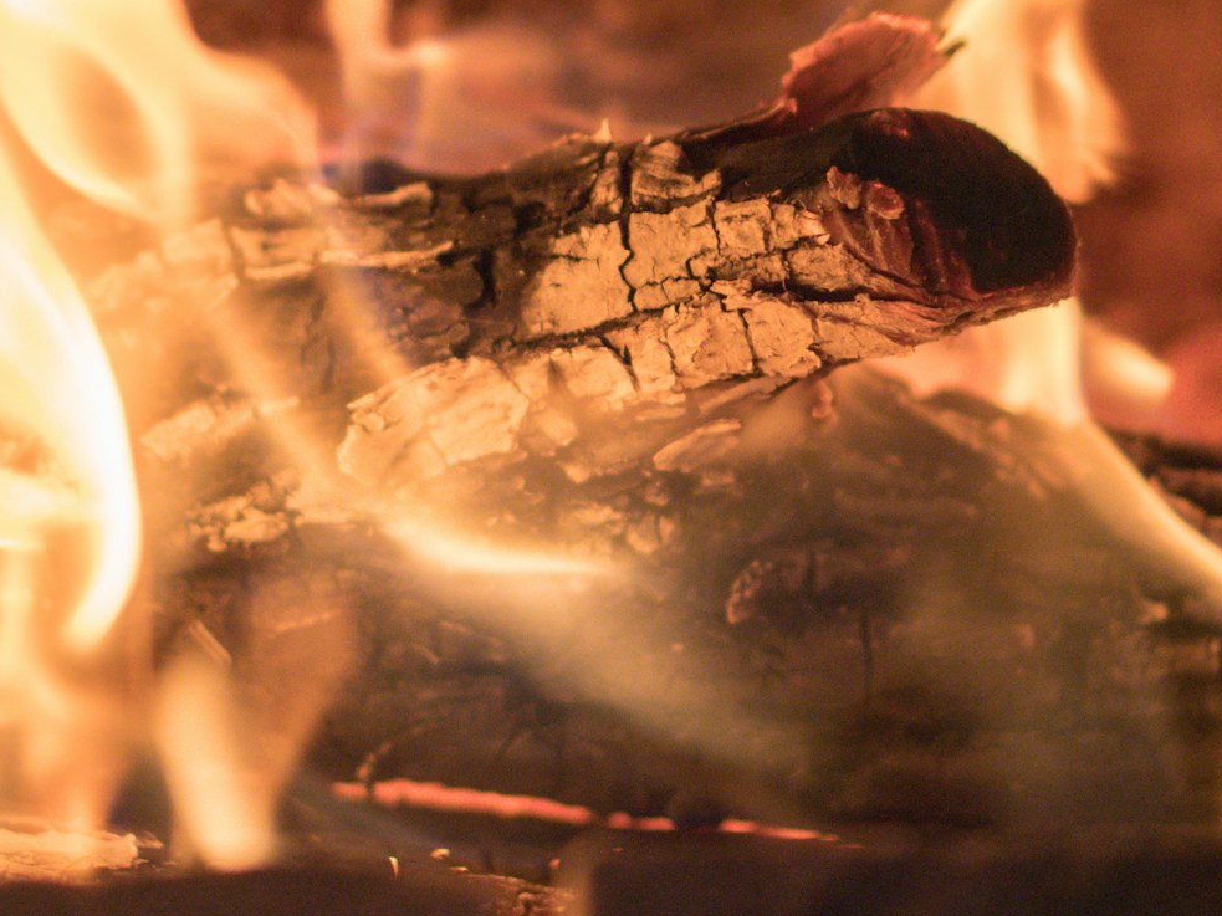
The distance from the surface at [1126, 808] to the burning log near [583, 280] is 19.6 cm.
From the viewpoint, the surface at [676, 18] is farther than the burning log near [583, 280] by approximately 16.8 cm.
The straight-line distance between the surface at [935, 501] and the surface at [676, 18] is 20.3 cm.
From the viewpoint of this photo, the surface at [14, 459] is 38.6 cm away.
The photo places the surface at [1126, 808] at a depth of 38.9 cm.
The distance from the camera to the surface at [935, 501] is 39.5 cm.
